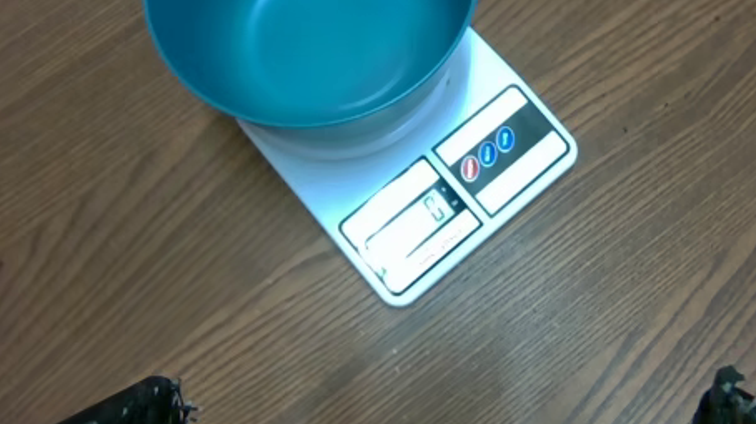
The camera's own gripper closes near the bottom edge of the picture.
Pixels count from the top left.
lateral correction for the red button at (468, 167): Right.
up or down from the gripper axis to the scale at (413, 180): Down.
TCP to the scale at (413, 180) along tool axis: 0.234 metres.
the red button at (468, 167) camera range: 0.331 metres.
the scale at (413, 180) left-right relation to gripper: Left.
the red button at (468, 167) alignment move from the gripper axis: Right by 0.014 metres; down by 0.046 metres.
